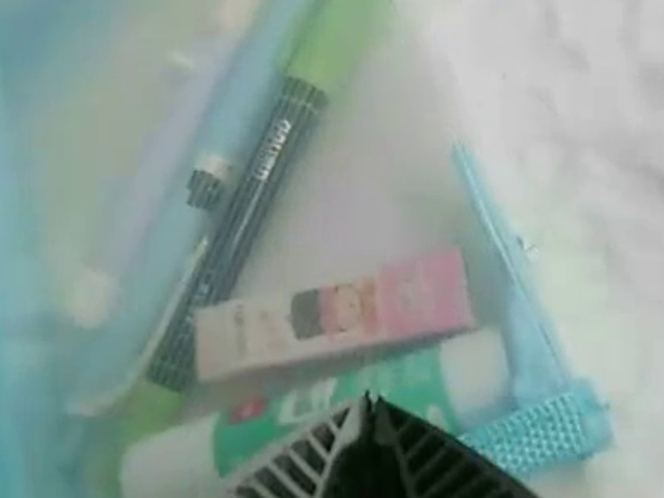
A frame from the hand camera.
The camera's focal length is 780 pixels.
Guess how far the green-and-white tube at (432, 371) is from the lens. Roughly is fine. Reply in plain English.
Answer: It's about 6 inches away.
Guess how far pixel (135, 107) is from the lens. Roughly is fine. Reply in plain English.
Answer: It's about 9 inches away.
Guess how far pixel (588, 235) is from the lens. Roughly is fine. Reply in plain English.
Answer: It's about 6 inches away.
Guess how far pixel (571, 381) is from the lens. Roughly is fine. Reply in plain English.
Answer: It's about 6 inches away.
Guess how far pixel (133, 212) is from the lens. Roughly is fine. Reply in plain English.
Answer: It's about 8 inches away.
